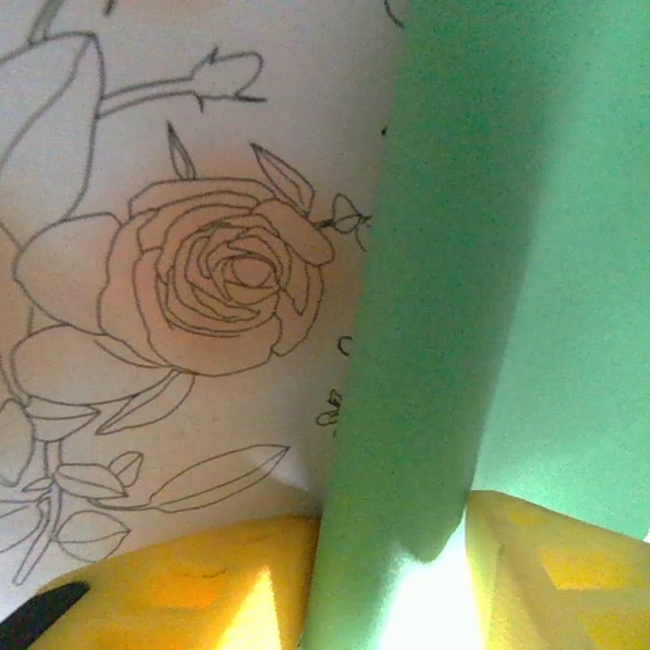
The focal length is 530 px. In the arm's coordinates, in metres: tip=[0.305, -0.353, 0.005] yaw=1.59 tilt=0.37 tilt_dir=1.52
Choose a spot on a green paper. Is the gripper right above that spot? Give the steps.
Green paper: at (545, 271)
Going straight down, the gripper lands at: (383, 518)
Error right in the image ~ 0.026 m
Error up in the image ~ 0.045 m
Image right, in the arm's axes = (cos(yaw), sin(yaw)) = (cos(1.59), sin(1.59)) = (-0.019, 1.000)
Image up, in the arm's axes = (-sin(yaw), cos(yaw)) = (-1.000, -0.019)
Move = error right * image right + error up * image up = 0.026 * (-0.019, 1.000) + 0.045 * (-1.000, -0.019) = (-0.045, 0.025) m
Goal = tip + move = (0.305, -0.353) + (-0.045, 0.025) = (0.260, -0.328) m
Length of the move = sqrt((-0.045)**2 + 0.025**2) = 0.051 m
Lined up (within 0.02 m)? 0.051 >= 0.02, so no
